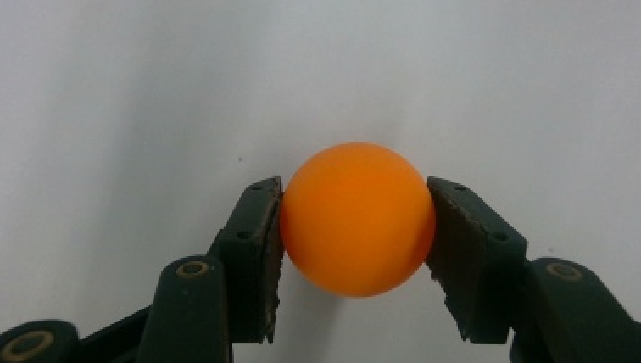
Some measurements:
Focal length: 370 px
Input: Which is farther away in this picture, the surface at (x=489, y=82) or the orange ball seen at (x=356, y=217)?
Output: the surface at (x=489, y=82)
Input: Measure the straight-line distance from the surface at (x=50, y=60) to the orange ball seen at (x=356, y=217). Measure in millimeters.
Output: 148 mm
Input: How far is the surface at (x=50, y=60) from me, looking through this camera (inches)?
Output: 5.8 in
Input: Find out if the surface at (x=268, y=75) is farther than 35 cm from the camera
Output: no
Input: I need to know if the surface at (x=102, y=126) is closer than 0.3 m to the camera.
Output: yes
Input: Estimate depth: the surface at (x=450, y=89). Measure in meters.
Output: 0.146 m
